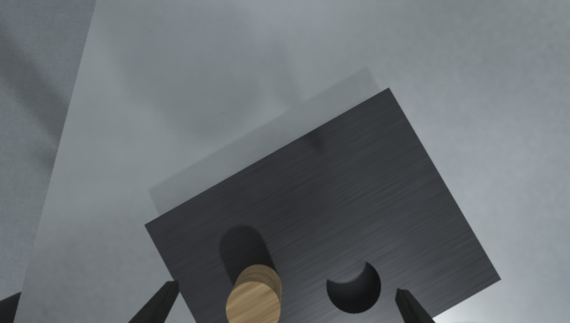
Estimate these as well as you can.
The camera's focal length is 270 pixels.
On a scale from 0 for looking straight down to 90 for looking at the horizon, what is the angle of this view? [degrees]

~2 deg.

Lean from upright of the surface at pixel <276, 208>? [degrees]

~90 deg.

